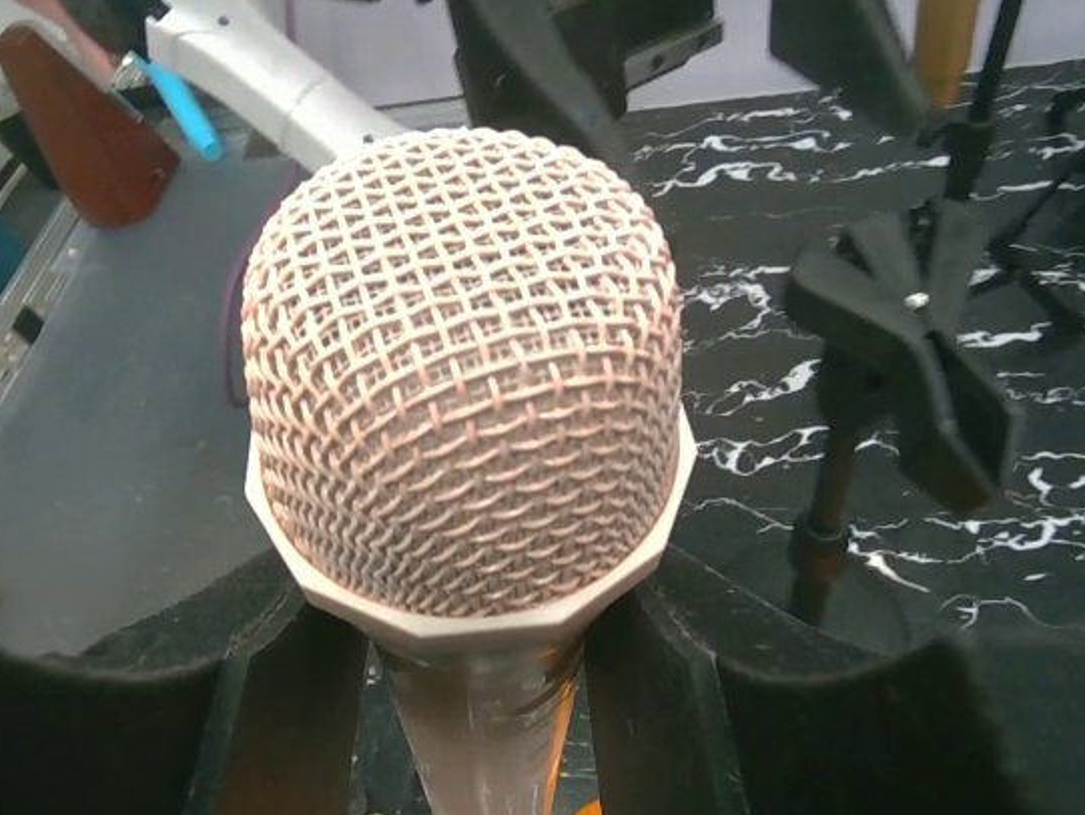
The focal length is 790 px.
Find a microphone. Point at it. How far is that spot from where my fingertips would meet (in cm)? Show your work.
Where the fingertips would meet: at (476, 498), depth ≈ 14.9 cm
Microphone: at (472, 454), depth ≈ 6.6 cm
Forward = object depth - fingertip depth = 6.6 - 14.9 = -8.3 cm
Right of the fingertips ≈ 0.0 cm
Down from the fingertips ≈ -1.5 cm
Distance = sqrt(forward^2 + right^2 + down^2) = sqrt((-8.3)^2 + 0.0^2 + (-1.5)^2) = 8.4 cm
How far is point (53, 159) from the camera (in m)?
0.805
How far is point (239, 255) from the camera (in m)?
0.780
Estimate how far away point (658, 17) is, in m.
0.285
